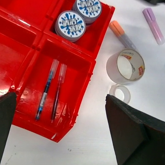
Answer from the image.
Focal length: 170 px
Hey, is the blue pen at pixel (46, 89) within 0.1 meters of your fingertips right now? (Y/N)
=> N
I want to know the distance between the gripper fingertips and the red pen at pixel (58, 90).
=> Roughly 22.8 centimeters.
